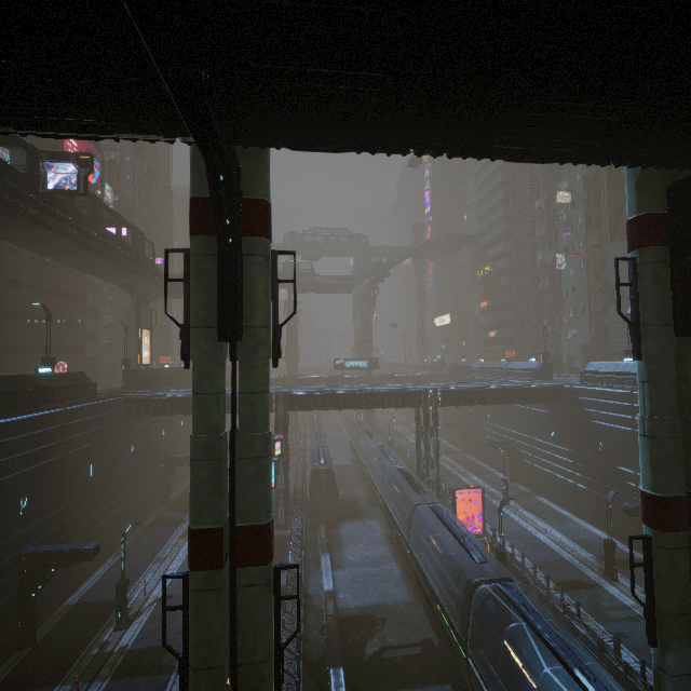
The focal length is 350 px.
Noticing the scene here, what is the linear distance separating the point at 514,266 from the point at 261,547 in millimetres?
60243

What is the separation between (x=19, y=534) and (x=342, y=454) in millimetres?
44119

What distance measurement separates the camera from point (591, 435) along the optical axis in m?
30.0

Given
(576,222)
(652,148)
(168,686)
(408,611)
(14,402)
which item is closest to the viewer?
(652,148)

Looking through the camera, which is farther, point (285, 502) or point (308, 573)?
point (285, 502)

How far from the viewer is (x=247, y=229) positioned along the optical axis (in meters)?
9.67

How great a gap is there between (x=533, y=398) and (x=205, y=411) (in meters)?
32.2

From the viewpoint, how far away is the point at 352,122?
808cm

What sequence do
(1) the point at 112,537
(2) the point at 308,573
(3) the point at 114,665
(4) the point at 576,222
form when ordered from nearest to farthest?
(3) the point at 114,665, (2) the point at 308,573, (1) the point at 112,537, (4) the point at 576,222

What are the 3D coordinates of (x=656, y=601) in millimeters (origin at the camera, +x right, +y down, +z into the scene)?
(9833, 8094, 10906)

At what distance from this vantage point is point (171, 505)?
116 feet

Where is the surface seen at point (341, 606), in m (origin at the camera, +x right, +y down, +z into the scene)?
(-0.24, 16.70, 22.12)

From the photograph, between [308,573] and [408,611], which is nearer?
[408,611]

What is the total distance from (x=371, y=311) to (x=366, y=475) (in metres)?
35.9

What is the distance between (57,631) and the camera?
1903 cm

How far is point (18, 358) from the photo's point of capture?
3109 centimetres

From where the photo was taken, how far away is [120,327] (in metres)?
49.4

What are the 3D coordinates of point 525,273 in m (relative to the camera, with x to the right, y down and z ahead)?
(30.34, -12.12, 58.31)

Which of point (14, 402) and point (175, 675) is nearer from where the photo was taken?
point (175, 675)

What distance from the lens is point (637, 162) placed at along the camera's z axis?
397 inches

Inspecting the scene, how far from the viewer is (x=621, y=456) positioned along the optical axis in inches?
1067

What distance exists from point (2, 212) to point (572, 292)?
5830cm

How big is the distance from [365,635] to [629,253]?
22917 millimetres
